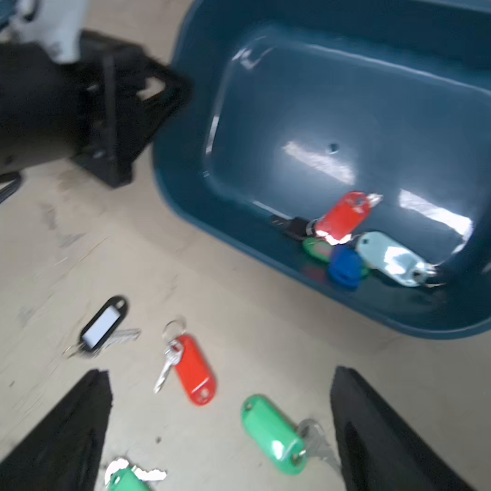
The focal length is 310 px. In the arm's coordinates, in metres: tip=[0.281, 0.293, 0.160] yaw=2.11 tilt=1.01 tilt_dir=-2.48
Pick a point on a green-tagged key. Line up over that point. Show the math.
Green-tagged key: pixel (271, 433)
Where the gripper would land: (257, 400)
Offset right in the image ≈ 0.008 m
Offset up in the image ≈ -0.018 m
Image right, in the arm's axes = (cos(yaw), sin(yaw)) = (cos(2.11), sin(2.11)) = (-0.513, 0.858)
Image up, in the arm's axes = (-sin(yaw), cos(yaw)) = (-0.858, -0.513)
Move = offset right * image right + offset up * image up = 0.008 * (-0.513, 0.858) + (-0.018) * (-0.858, -0.513) = (0.011, 0.016) m
Goal = tip + move = (0.281, 0.293) + (0.011, 0.016) = (0.292, 0.309) m
Distance to move = sqrt(0.011^2 + 0.016^2) = 0.019 m
Lined up before moving (within 0.02 m)? 0.019 < 0.02, so yes
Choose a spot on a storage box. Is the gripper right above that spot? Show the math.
Storage box: pixel (405, 18)
Where the gripper would land: (257, 400)
Offset right in the image ≈ 0.105 m
Offset up in the image ≈ 0.180 m
Image right, in the arm's axes = (cos(yaw), sin(yaw)) = (cos(2.11), sin(2.11)) = (-0.513, 0.858)
Image up, in the arm's axes = (-sin(yaw), cos(yaw)) = (-0.858, -0.513)
Move = offset right * image right + offset up * image up = 0.105 * (-0.513, 0.858) + 0.180 * (-0.858, -0.513) = (-0.208, -0.002) m
Goal = tip + move = (0.281, 0.293) + (-0.208, -0.002) = (0.073, 0.291) m
Distance to move = sqrt((-0.208)^2 + (-0.002)^2) = 0.208 m
Lined up (within 0.02 m)? 0.208 >= 0.02, so no
